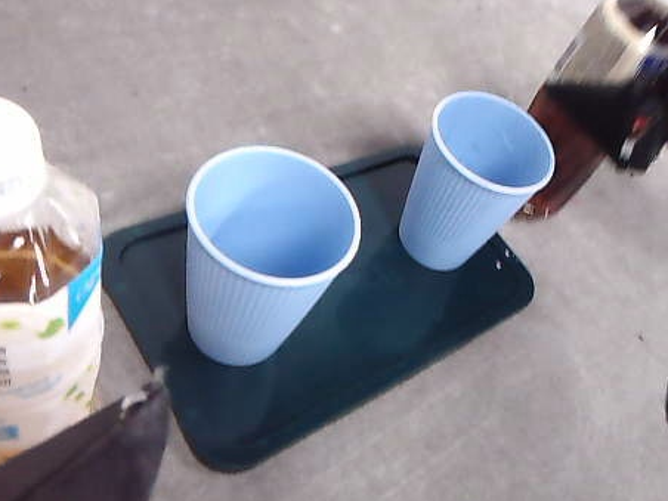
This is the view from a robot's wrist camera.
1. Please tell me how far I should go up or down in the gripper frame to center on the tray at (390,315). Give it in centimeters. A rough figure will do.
The up/down offset of the tray at (390,315) from the tool axis, in the gripper frame, is 14 centimetres down.
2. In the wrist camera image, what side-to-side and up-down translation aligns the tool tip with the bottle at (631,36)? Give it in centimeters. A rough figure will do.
13 centimetres to the right and 4 centimetres up should do it.
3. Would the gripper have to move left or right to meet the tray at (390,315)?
Pretty sure it's left.
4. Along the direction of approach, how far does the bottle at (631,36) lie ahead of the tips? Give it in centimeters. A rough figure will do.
About 35 centimetres, forward only.
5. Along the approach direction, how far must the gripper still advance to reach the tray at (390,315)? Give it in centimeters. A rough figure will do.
30 centimetres ahead.
